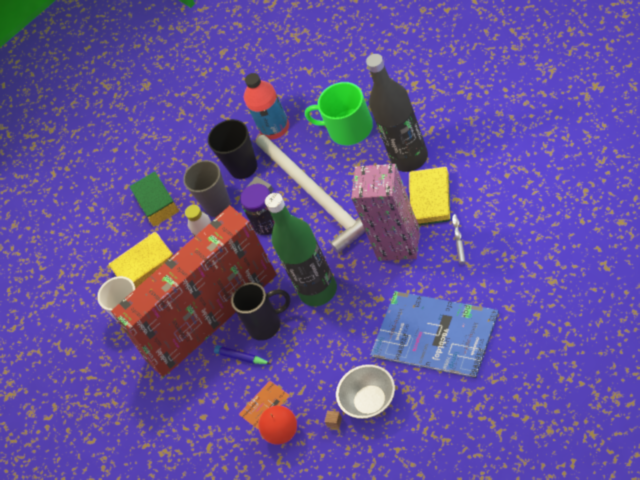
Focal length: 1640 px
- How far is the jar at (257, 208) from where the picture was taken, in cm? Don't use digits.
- three hundred fifteen centimetres
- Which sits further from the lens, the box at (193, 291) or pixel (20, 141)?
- pixel (20, 141)
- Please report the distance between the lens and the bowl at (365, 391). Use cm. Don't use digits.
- two hundred ninety-six centimetres
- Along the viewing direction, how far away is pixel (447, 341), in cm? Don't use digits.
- two hundred ninety-seven centimetres
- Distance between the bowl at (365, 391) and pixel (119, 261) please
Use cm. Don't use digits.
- sixty centimetres
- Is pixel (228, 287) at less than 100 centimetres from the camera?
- no
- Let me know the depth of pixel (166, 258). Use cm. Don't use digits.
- three hundred twenty-two centimetres
